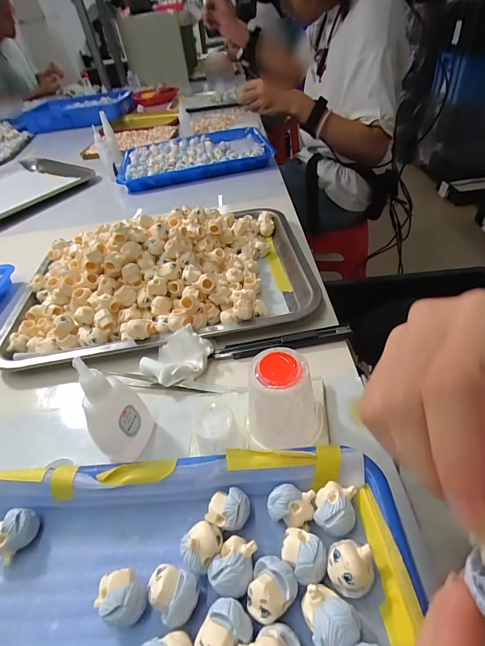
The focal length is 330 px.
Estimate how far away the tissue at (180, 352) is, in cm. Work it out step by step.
Opposite edges: (155, 382), (208, 340)
Real size ≈ 6.3 cm
Size in the image = sqrt((208 - 155)^2 + (382 - 340)^2) = 68 px
Depth = focal length * real size / size in the image = 330 * 6.3 / 68 = 30.6 cm
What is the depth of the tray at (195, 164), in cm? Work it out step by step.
Opposite edges: (116, 177), (272, 147)
Real size ≈ 36.0 cm
Size in the image = sqrt((272 - 116)^2 + (177 - 147)^2) = 159 px
Depth = focal length * real size / size in the image = 330 * 36.0 / 159 = 74.7 cm
